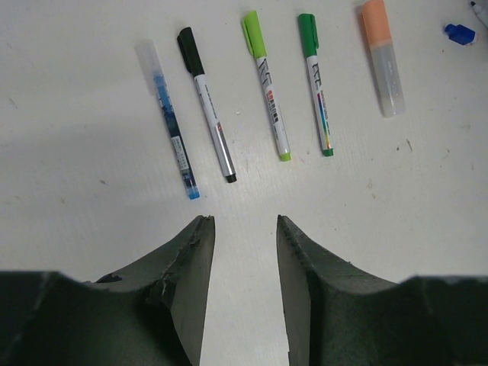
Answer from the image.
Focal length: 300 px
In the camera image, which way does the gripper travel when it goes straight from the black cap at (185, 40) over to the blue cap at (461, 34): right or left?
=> Right
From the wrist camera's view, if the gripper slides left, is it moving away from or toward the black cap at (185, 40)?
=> Toward
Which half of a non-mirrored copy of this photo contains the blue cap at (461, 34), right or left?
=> Right
